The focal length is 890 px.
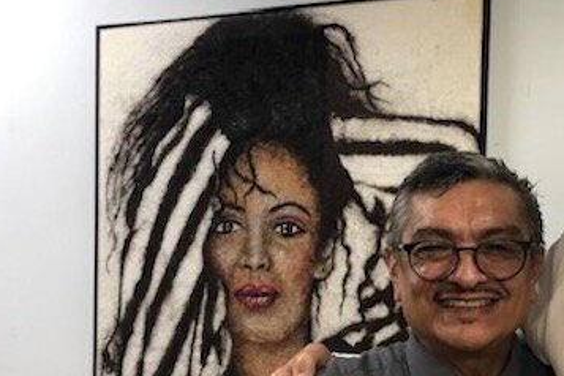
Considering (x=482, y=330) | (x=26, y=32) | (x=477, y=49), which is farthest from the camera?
(x=26, y=32)

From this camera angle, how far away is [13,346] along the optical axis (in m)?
2.44

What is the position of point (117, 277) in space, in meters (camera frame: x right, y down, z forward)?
(-0.41, 0.22, 2.23)

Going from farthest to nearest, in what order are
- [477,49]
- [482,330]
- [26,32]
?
1. [26,32]
2. [477,49]
3. [482,330]

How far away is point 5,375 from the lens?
2460 millimetres

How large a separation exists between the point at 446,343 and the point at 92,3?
1.49 m

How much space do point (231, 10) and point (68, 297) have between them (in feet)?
2.83

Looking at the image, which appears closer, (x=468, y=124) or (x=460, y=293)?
(x=460, y=293)

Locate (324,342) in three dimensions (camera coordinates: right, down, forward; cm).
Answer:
(9, 34, 193)

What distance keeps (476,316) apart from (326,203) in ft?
2.51

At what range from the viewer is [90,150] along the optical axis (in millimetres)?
2318

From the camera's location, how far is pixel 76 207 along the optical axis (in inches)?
92.1

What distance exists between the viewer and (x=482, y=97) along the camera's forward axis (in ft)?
5.78

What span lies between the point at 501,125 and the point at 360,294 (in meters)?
0.46

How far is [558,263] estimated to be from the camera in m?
1.35

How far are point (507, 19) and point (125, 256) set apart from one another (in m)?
1.07

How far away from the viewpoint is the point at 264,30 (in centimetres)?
201

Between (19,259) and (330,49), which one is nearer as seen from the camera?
(330,49)

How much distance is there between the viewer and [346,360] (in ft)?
4.44

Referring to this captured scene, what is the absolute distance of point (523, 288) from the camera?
1.23 m

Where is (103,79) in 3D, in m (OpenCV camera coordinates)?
(-0.44, -0.27, 2.25)

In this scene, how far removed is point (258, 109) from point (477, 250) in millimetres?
904

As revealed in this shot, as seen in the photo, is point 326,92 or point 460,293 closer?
point 460,293
